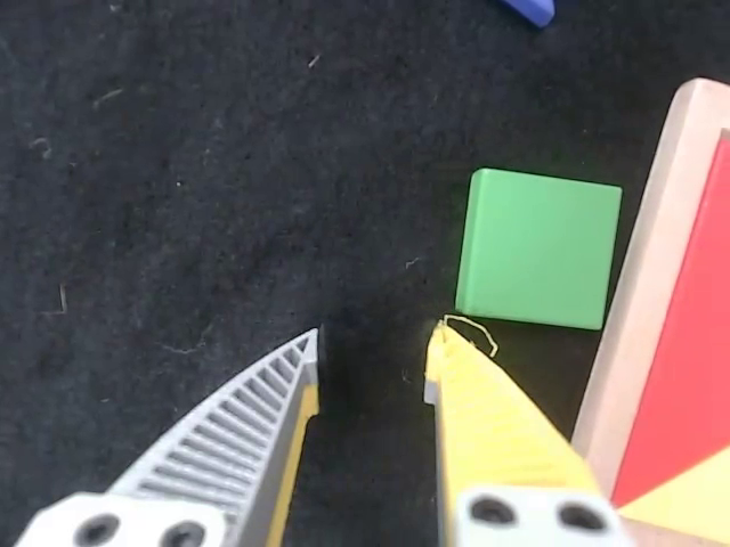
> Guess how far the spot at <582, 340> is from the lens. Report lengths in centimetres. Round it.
The camera is 13 centimetres from the spot at <582, 340>.
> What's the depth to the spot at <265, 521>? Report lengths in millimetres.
85 millimetres from the camera.
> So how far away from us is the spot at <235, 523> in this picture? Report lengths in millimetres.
It's about 75 millimetres away.
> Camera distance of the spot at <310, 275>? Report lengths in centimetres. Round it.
Close to 13 centimetres.
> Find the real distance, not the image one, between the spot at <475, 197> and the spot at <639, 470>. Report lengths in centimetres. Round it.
It's about 8 centimetres.
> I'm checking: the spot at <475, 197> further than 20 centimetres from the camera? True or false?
false
